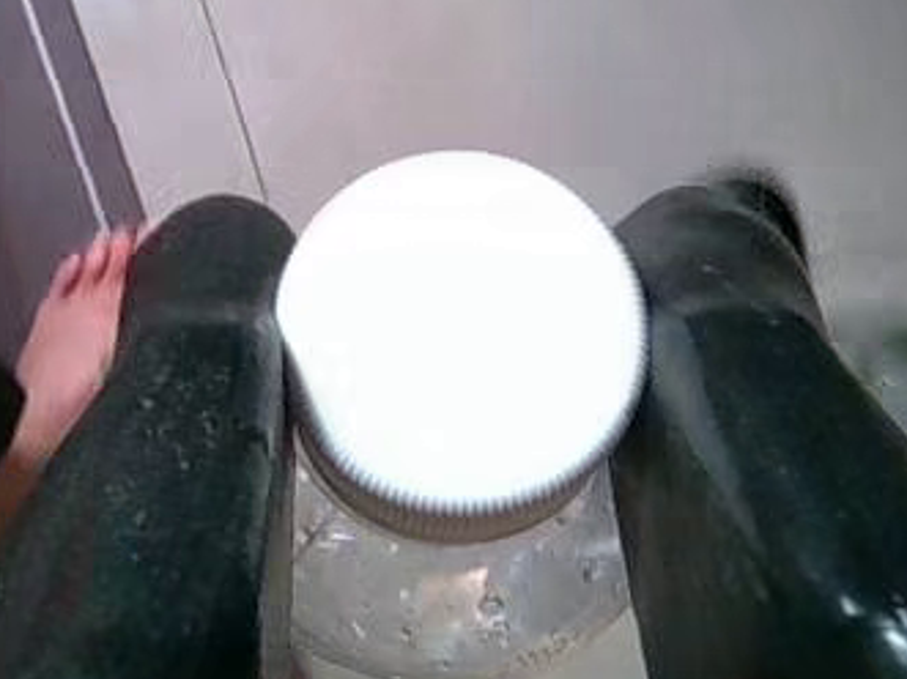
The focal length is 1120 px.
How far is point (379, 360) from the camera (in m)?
0.079
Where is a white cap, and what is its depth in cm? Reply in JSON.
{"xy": [461, 318], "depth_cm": 8.0}
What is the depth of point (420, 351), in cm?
7.9
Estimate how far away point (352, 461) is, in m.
0.077
